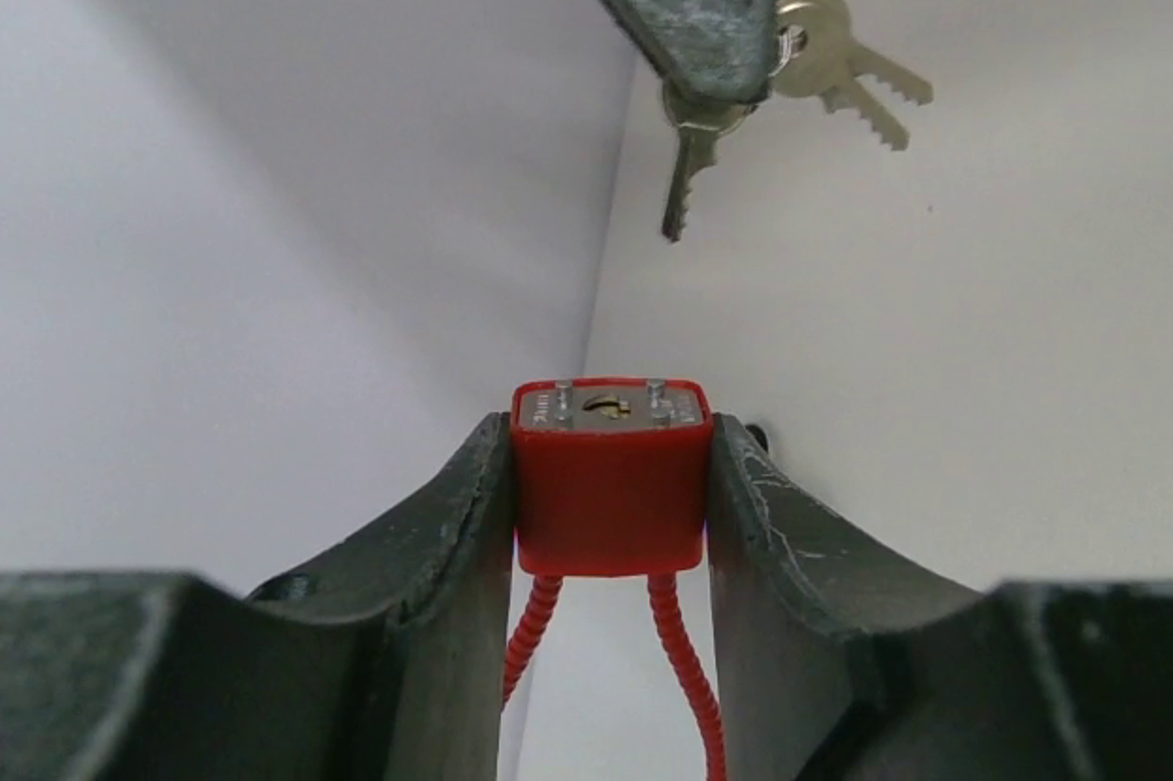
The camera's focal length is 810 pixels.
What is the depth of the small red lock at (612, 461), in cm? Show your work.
Physical size ≈ 3.4 cm
Endpoints: (612, 379), (612, 576)
Size in the image = 576 - 379 = 197 px
Distance from the camera = focal length · physical size / size in the image = 810 · 3.4 / 197 = 14.0 cm
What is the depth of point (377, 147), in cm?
67.6
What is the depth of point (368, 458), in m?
0.695
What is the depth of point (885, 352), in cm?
49.7
